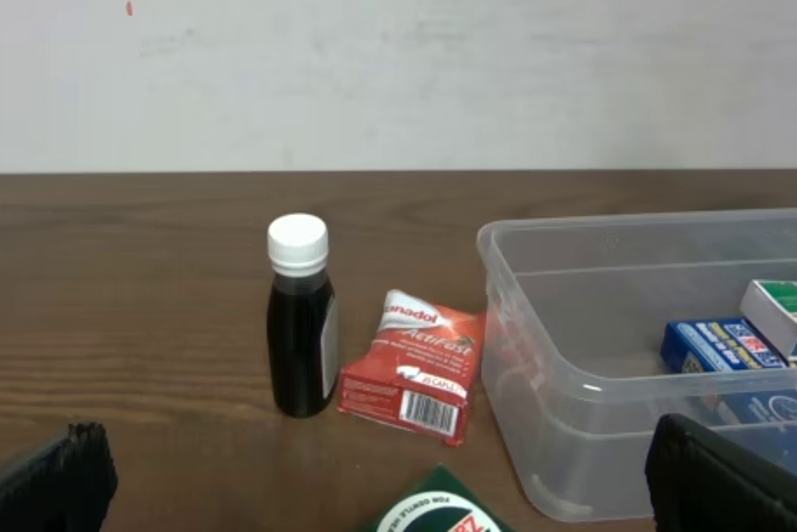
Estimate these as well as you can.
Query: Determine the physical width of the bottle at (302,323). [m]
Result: Around 0.036 meters
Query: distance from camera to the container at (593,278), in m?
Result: Around 0.312 meters
